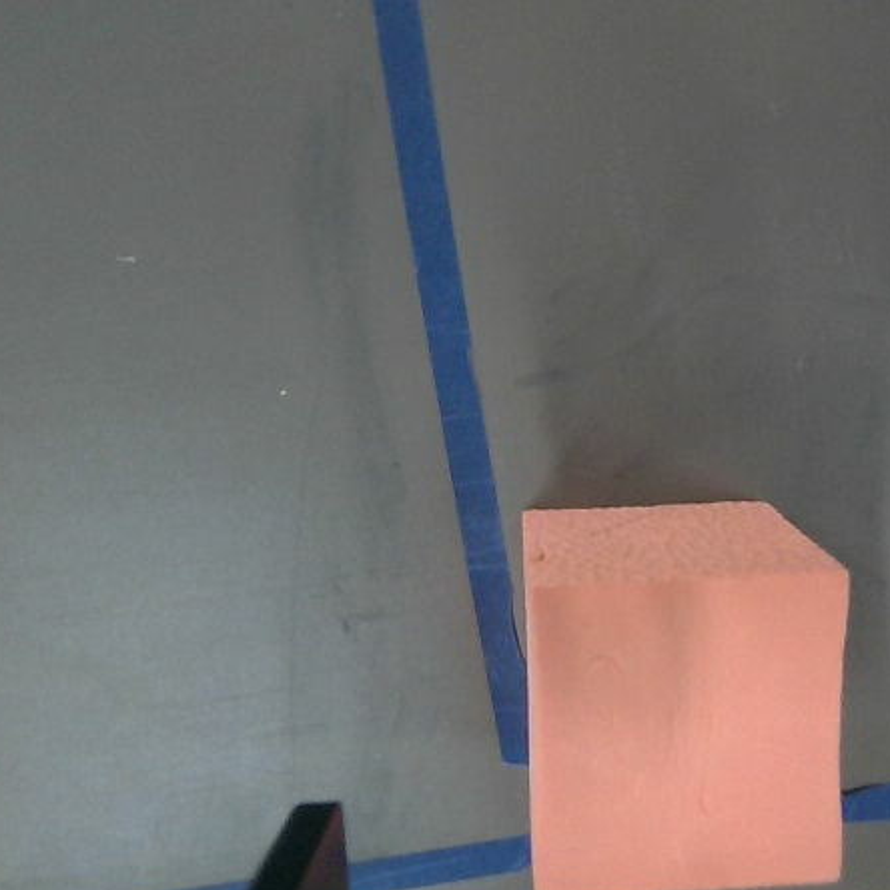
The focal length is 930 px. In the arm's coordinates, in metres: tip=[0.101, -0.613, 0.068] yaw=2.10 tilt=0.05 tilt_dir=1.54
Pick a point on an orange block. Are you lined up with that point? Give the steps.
Orange block: at (686, 700)
Spot straight below the gripper: (614, 784)
Gap right in the image ≈ 0.013 m
Gap up in the image ≈ 0.016 m
Image right, in the arm's axes = (cos(yaw), sin(yaw)) = (cos(2.10), sin(2.10)) = (-0.505, 0.863)
Image up, in the arm's axes = (-sin(yaw), cos(yaw)) = (-0.863, -0.505)
Move = gap right · image right + gap up · image up = 0.013 · (-0.505, 0.863) + 0.016 · (-0.863, -0.505) = (-0.020, 0.003) m
New position = tip + move = (0.101, -0.613) + (-0.020, 0.003) = (0.081, -0.610) m
Distance to move = √((-0.020)² + 0.003²) = 0.02022 m
Lined up (within 0.02 m)? 0.02022 ≥ 0.02, so no
